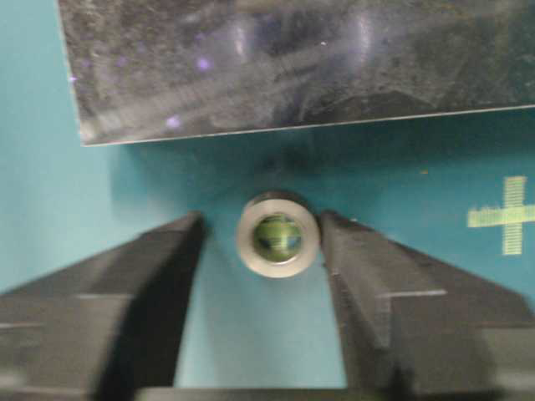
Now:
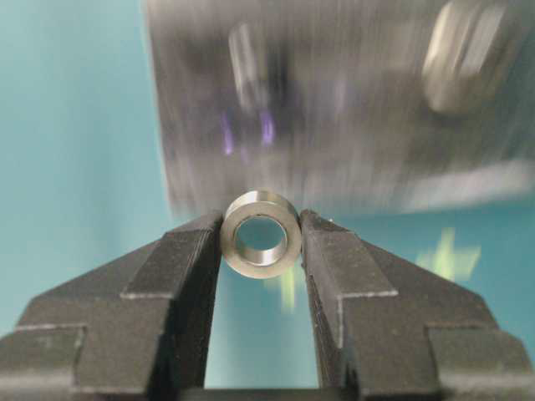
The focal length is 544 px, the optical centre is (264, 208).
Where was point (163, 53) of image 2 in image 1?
out of view
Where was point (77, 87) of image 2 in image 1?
out of view
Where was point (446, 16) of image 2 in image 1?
out of view
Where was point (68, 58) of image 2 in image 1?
out of view
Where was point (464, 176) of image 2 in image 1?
out of view
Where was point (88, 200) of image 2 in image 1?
out of view
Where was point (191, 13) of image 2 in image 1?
out of view
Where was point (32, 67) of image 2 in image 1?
out of view
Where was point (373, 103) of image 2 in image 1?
out of view
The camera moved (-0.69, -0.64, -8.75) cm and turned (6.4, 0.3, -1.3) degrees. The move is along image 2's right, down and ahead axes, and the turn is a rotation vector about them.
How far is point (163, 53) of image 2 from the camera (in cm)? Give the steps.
In image 1: out of view, so can't triangulate
Depth by eye ≈ 21.4 cm
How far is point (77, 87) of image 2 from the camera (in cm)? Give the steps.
In image 1: out of view, so can't triangulate
Depth by eye ≈ 24.4 cm
